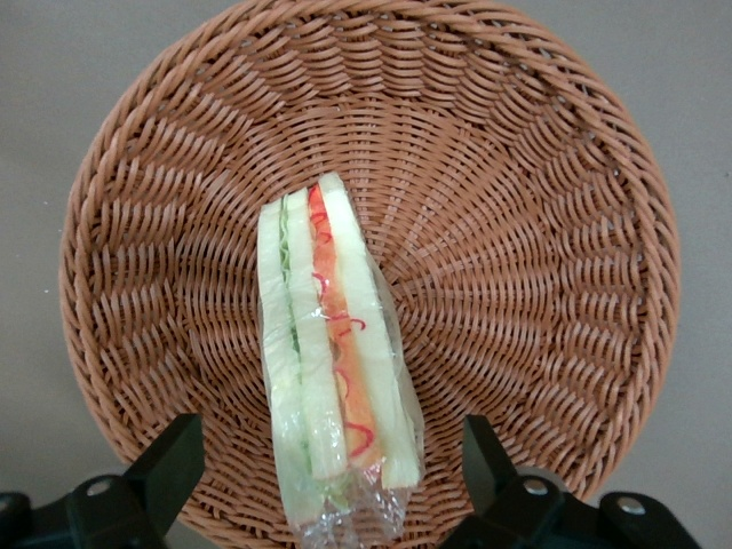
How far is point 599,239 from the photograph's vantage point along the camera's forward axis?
221 millimetres

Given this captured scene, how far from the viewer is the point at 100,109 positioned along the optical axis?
25.0 cm

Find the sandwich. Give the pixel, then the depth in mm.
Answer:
(333, 366), 160 mm

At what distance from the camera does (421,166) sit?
0.237 m

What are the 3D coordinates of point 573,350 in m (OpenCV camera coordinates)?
(0.111, 0.038, 0.240)

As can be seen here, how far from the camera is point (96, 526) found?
0.297ft

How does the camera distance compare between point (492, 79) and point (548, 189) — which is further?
point (548, 189)

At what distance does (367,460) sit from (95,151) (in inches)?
7.05

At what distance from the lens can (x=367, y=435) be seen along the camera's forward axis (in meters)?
0.151

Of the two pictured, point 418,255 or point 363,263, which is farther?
point 418,255

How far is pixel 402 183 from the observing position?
23.9 centimetres

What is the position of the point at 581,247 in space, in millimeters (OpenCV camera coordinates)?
(111, -17, 231)

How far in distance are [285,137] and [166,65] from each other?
0.211 feet

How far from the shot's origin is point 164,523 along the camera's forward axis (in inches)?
4.75

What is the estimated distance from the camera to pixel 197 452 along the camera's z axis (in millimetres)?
145

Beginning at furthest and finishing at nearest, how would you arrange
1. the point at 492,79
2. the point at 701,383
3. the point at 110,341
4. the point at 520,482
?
1. the point at 701,383
2. the point at 110,341
3. the point at 492,79
4. the point at 520,482

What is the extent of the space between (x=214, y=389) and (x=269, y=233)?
0.120 meters

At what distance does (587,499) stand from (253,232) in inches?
8.71
